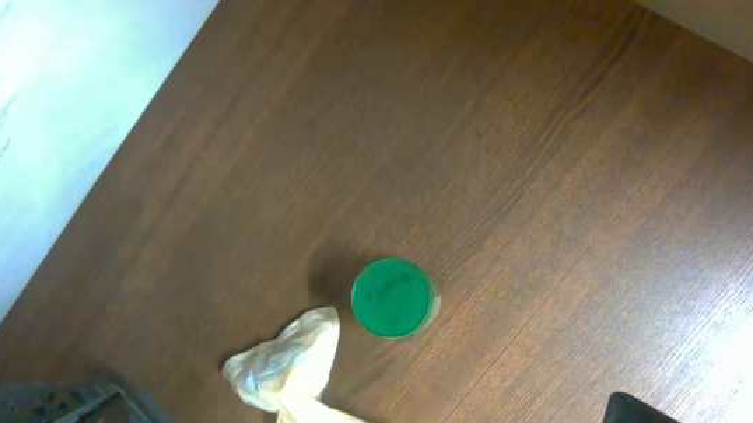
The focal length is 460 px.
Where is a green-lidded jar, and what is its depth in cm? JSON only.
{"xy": [391, 299], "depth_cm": 37.0}
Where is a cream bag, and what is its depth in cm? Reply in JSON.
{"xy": [319, 405], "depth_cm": 39.9}
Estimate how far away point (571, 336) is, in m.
0.411
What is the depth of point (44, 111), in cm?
45.8
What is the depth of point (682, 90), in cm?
40.8
